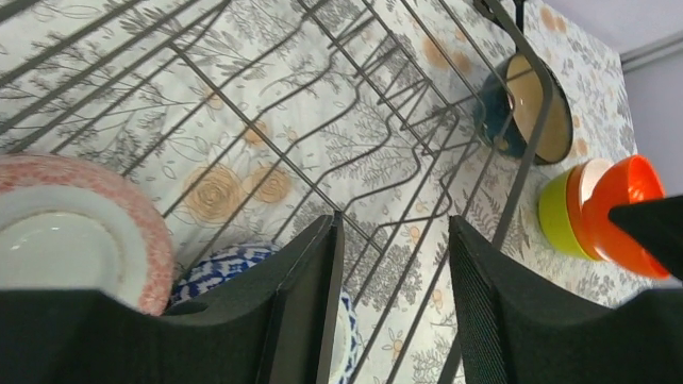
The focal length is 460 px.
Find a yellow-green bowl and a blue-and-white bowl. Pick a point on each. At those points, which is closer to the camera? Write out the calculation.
Yellow-green bowl: pixel (551, 202), depth ≈ 51.9 cm
Blue-and-white bowl: pixel (238, 257), depth ≈ 25.1 cm
Compare the depths: 25.1 < 51.9
Answer: blue-and-white bowl
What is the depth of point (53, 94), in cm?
23.9
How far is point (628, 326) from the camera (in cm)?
3.9
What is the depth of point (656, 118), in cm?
85.2
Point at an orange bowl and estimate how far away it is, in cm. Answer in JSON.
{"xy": [630, 184], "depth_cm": 41.3}
